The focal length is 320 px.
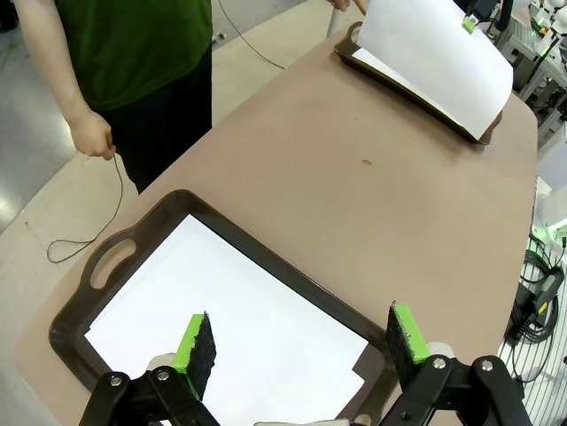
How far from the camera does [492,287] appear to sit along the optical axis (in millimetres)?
449

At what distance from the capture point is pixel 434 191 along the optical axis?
1.692 feet

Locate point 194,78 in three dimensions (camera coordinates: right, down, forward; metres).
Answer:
(-0.189, -0.299, 0.635)

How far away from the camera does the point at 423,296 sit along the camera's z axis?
430 millimetres

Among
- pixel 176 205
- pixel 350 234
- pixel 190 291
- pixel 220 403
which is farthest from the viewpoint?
pixel 350 234

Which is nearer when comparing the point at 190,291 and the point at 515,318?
the point at 190,291

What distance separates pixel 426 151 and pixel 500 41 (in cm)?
189.1

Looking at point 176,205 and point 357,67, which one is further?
point 357,67

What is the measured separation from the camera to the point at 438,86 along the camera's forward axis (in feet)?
1.53

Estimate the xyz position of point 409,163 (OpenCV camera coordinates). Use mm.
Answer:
(227, -94, 534)

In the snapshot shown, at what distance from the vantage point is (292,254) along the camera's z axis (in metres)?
0.43

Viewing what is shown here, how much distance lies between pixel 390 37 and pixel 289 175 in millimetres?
287

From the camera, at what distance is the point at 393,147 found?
1.786ft

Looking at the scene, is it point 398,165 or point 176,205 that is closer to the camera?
point 176,205

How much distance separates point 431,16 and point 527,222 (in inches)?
17.30

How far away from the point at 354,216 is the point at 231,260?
0.19m

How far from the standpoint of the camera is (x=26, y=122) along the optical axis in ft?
4.93

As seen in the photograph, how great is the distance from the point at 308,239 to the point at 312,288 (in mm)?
77

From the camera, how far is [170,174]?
0.47 metres

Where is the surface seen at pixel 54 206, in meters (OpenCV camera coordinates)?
(-1.128, -0.051, 1.315)

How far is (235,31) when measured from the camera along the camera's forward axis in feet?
6.53

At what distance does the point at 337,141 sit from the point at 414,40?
0.721ft

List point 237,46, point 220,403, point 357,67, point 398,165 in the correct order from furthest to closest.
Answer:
point 237,46 > point 357,67 > point 398,165 > point 220,403
